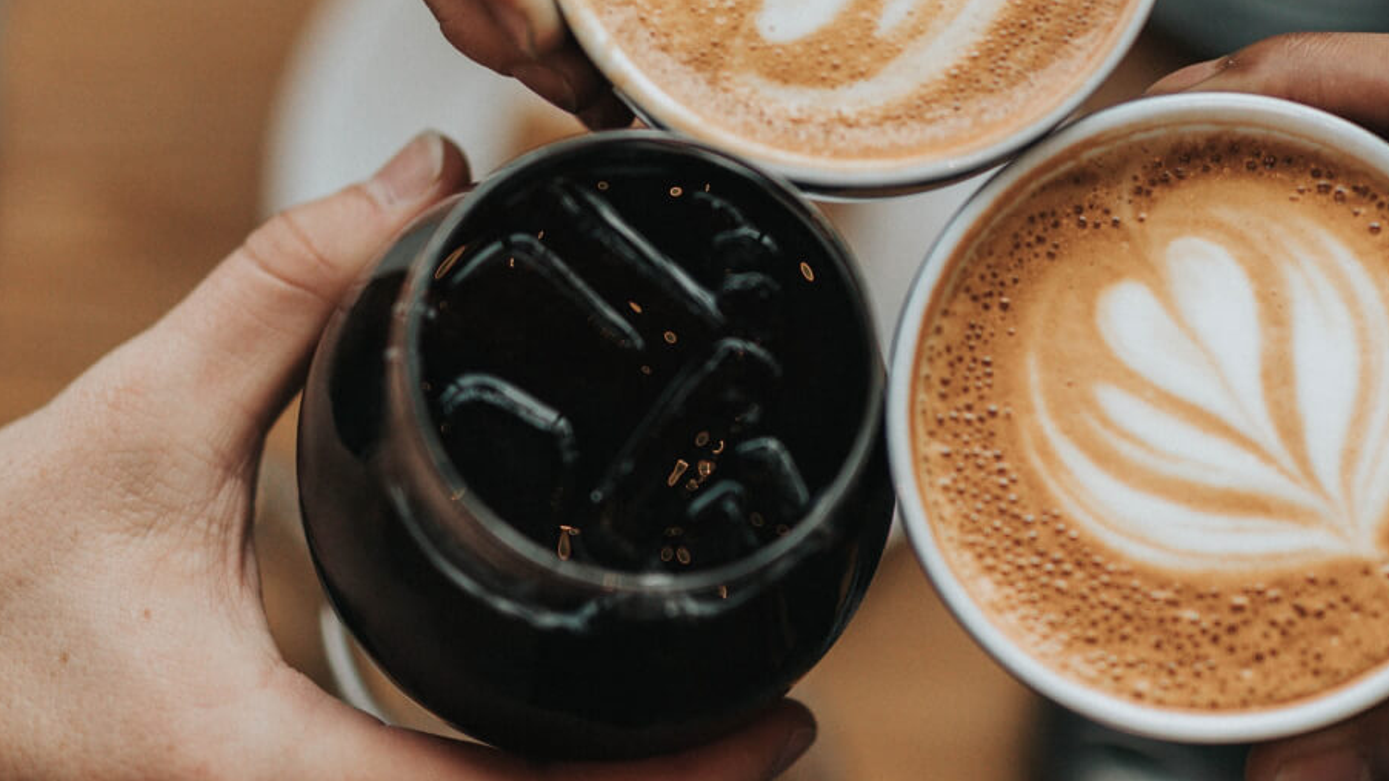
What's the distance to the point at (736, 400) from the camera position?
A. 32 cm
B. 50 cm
A
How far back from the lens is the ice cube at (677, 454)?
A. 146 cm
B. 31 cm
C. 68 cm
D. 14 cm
B
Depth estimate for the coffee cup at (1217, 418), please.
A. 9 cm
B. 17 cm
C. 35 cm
C
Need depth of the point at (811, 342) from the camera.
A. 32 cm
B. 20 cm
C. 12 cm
A
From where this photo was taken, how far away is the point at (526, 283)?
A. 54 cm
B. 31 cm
B
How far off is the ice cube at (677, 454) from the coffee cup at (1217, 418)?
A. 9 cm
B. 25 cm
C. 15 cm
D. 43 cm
A
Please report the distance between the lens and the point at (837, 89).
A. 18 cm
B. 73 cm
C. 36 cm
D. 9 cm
C
